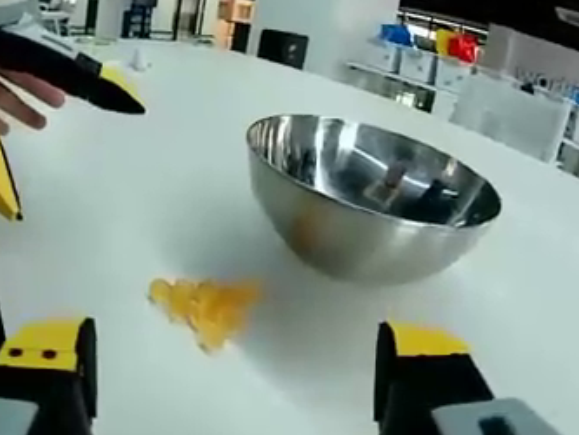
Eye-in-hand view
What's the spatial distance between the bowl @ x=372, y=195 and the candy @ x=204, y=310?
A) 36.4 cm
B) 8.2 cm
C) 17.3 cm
C
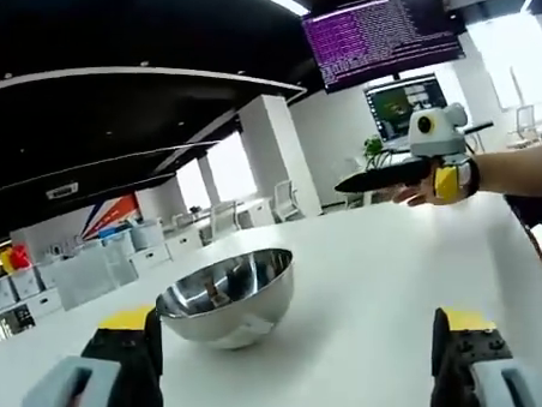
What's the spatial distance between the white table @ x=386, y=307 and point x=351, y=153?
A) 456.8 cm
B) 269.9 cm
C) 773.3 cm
A
